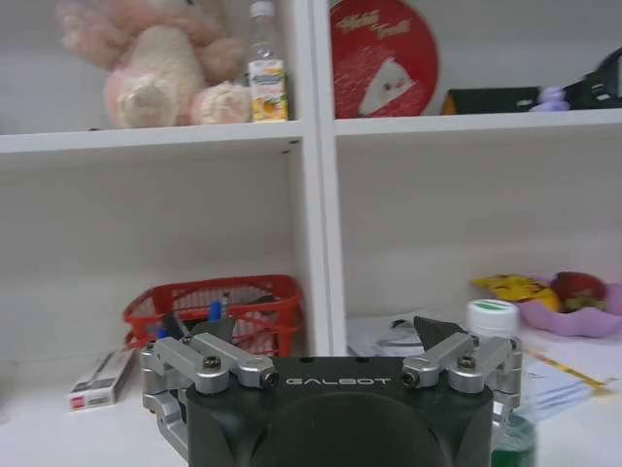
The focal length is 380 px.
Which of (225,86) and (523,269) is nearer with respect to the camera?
(225,86)

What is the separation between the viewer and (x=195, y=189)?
2.140ft

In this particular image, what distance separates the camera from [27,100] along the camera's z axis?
0.60 m

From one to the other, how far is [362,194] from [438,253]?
7.54 inches

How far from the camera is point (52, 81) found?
0.60 metres

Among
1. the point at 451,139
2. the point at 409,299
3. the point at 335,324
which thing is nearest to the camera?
the point at 335,324

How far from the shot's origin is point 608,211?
0.77m

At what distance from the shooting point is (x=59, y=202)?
62.4 centimetres

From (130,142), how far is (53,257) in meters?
0.35

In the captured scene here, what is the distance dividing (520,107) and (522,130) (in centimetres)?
14.6

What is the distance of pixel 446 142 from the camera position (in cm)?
60.8

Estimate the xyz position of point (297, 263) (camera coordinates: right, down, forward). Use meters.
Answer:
(-0.013, 0.042, 0.606)

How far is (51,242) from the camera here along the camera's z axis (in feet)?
2.07

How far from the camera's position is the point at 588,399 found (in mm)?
442

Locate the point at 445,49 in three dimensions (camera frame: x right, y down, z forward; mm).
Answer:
(252, -340, 681)

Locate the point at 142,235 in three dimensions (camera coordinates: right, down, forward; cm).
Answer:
(-28.1, -0.2, 65.0)

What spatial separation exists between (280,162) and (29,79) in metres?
0.42

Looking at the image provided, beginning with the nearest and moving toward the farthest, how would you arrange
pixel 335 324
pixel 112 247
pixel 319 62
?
pixel 319 62, pixel 335 324, pixel 112 247

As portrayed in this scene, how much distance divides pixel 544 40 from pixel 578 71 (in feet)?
0.30

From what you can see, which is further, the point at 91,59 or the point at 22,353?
the point at 22,353

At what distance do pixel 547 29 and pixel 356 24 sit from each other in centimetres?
39.6

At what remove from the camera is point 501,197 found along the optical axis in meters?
0.73
